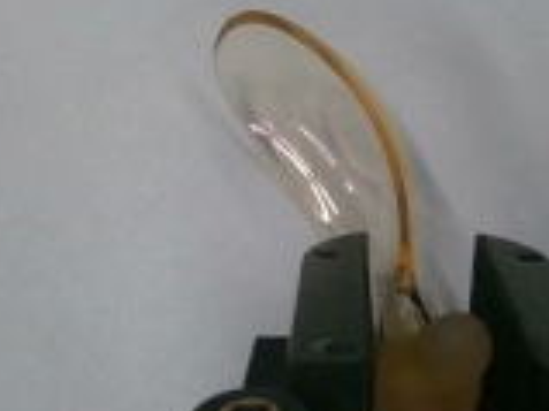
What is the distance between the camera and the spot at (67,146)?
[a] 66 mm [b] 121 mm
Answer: b
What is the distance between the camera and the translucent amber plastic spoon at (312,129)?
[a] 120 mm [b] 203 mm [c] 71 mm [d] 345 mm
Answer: a
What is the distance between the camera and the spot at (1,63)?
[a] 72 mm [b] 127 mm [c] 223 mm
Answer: b
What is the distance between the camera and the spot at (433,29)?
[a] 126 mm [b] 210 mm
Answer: a
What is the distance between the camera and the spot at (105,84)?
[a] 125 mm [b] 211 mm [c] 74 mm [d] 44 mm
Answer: a
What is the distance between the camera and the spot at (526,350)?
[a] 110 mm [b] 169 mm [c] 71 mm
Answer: c
